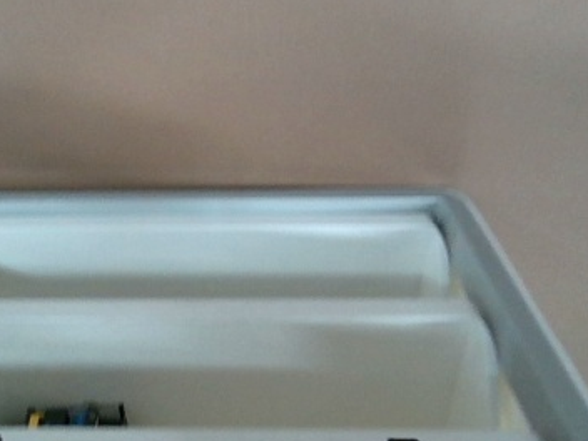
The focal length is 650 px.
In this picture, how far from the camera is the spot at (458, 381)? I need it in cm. Approx. 27.0 centimetres
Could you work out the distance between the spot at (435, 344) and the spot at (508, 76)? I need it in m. Approx. 0.125 metres
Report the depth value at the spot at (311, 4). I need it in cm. Approx. 27.6 centimetres
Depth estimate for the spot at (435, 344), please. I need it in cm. Approx. 26.2 centimetres
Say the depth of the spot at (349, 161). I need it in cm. Approx. 31.6 centimetres
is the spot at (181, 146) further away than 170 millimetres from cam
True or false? True
